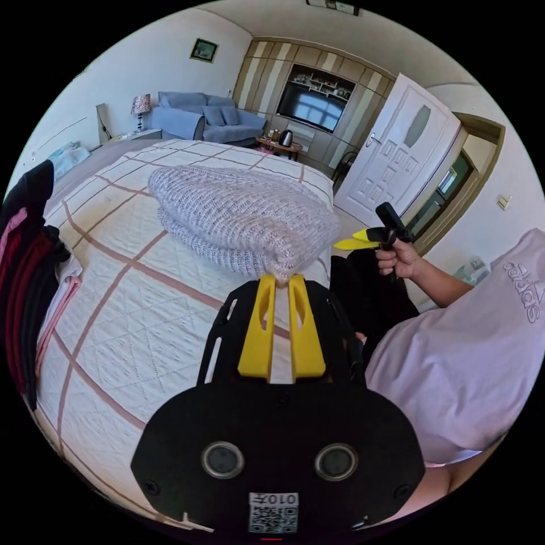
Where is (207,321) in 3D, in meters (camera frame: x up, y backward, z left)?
(-0.059, -0.200, 0.090)

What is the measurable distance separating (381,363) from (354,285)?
0.247 meters

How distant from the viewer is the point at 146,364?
142mm

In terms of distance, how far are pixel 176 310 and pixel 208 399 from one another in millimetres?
185

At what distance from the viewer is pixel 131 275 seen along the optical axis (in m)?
0.197

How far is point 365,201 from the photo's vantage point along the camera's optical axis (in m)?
1.891

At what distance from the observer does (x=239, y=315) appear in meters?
0.087

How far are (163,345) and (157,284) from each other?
0.304ft

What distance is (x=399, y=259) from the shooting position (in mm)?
302

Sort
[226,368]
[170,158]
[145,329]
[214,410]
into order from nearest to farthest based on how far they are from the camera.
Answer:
[214,410] < [226,368] < [145,329] < [170,158]

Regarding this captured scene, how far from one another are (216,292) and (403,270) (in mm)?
400

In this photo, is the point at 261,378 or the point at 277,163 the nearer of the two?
the point at 261,378

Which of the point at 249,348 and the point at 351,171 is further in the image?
the point at 351,171

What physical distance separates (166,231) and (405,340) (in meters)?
0.551

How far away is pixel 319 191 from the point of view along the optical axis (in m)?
0.552

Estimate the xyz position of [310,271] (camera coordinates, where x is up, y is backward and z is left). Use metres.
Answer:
(0.014, -0.307, -0.073)

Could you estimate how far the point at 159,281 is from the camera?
0.208 meters

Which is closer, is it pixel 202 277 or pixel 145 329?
pixel 145 329

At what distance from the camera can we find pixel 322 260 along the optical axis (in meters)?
0.345

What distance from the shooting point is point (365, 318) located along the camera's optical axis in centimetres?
38.4

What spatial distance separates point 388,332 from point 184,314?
1.503ft

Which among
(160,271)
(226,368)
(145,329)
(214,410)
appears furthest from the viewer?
(160,271)

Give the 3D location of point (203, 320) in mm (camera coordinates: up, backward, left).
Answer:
(-57, -199, 95)
